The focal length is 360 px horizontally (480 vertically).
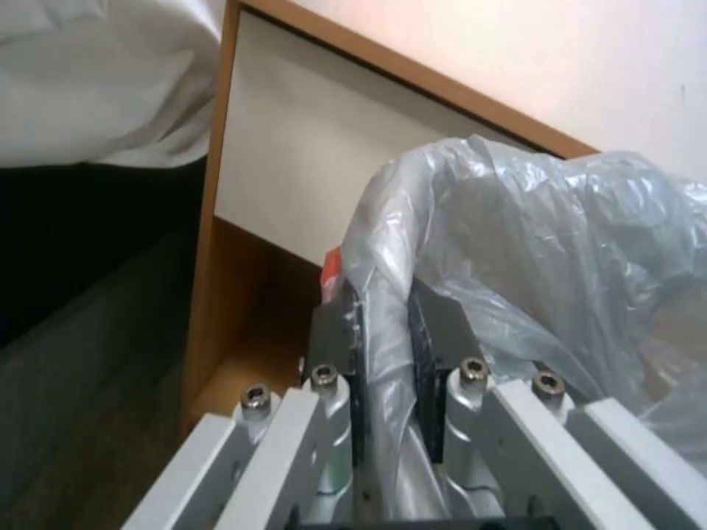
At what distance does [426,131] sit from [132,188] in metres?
0.312

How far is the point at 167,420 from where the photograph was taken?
506 mm

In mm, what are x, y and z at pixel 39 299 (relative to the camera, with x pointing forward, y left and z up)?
(324, 286, -20)

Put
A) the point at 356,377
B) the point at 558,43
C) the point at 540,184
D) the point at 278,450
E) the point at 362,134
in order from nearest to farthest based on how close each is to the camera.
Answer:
the point at 278,450 < the point at 356,377 < the point at 540,184 < the point at 362,134 < the point at 558,43

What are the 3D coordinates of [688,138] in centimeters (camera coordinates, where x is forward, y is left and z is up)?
(56.8, -53.4, 15.8)

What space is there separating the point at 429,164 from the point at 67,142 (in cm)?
25.6

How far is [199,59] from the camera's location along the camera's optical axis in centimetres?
39.0

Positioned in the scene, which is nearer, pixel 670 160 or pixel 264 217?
pixel 264 217

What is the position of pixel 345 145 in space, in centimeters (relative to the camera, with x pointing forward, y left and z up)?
(33.1, 0.7, 8.6)

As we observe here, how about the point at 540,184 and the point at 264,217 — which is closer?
the point at 540,184

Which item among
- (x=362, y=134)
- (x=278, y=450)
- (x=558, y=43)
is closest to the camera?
(x=278, y=450)

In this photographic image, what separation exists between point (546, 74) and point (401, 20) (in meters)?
0.240

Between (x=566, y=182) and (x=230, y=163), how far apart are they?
11.44 inches

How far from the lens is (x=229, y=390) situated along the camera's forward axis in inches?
19.81

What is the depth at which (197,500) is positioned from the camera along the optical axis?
0.072 metres

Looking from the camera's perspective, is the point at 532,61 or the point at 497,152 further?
the point at 532,61

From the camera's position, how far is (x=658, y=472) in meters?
0.067

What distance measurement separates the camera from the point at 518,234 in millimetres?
175

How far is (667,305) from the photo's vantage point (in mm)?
173

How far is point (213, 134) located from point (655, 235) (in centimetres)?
34.0

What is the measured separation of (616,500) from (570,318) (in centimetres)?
13.8

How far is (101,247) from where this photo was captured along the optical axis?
0.378m

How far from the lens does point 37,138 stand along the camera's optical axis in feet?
0.758
